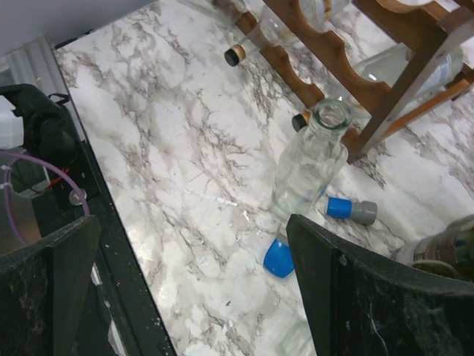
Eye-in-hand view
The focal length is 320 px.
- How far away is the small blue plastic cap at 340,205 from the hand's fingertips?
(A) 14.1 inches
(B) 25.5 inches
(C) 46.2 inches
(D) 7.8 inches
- (A)
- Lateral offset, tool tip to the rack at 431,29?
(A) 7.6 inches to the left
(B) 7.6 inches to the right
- (B)
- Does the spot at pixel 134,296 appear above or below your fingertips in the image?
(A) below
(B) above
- (A)
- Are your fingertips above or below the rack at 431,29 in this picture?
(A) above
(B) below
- (B)
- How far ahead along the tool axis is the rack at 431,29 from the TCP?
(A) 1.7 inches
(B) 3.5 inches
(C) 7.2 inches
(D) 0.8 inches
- (C)
